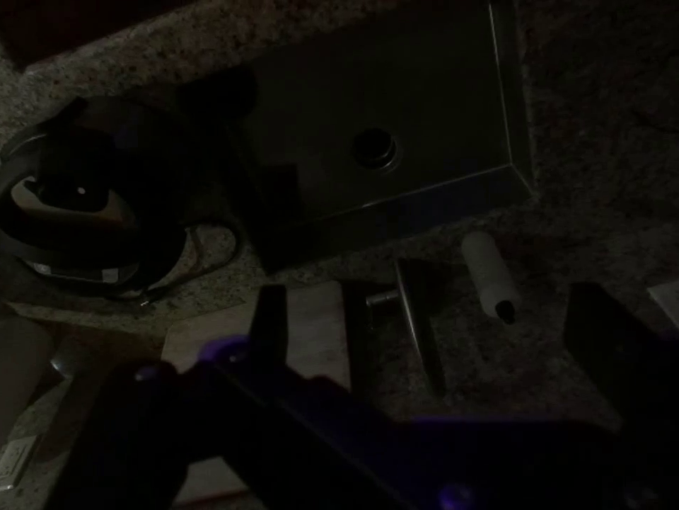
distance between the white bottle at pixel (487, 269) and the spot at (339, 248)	11 in.
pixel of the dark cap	(504, 310)
